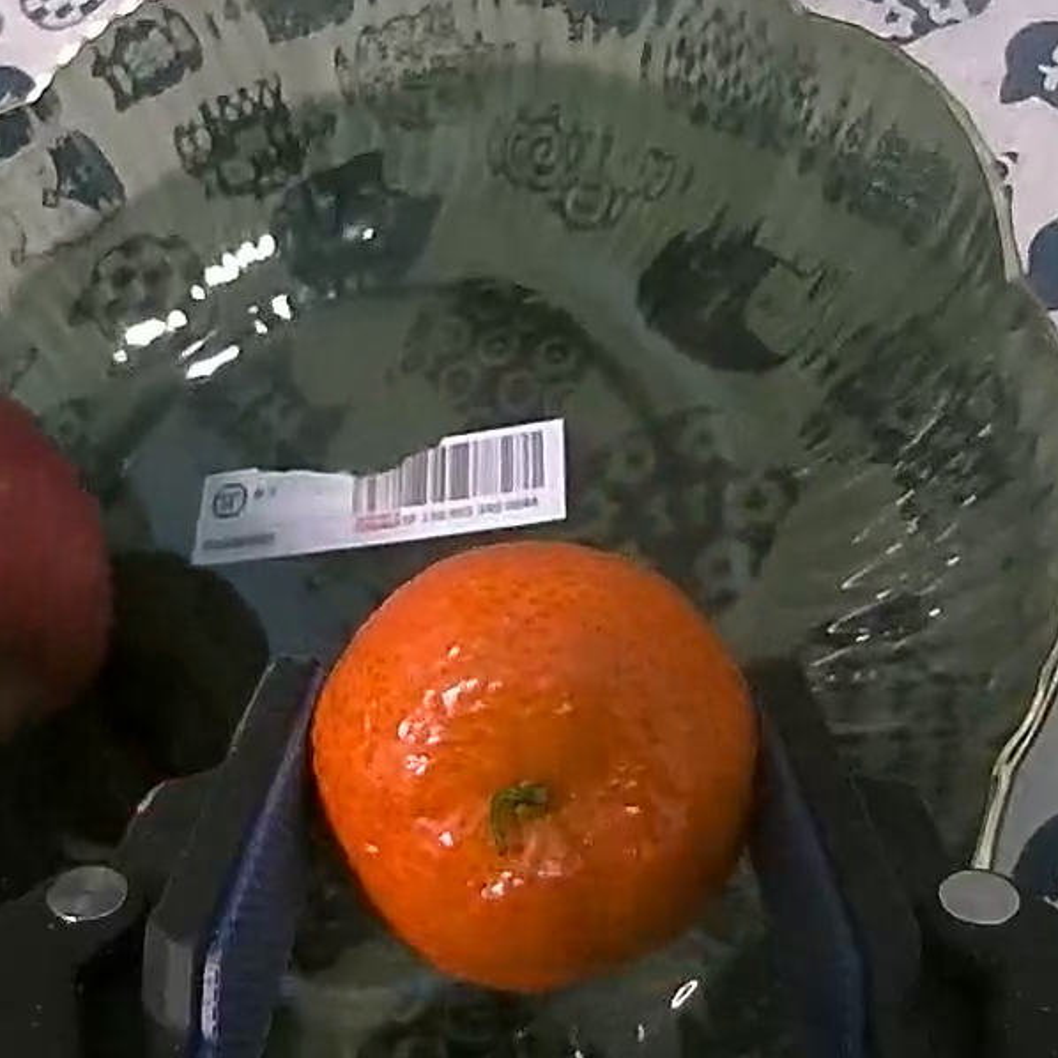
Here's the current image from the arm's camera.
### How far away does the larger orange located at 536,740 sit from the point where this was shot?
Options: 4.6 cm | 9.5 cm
9.5 cm

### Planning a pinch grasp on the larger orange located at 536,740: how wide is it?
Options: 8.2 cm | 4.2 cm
4.2 cm

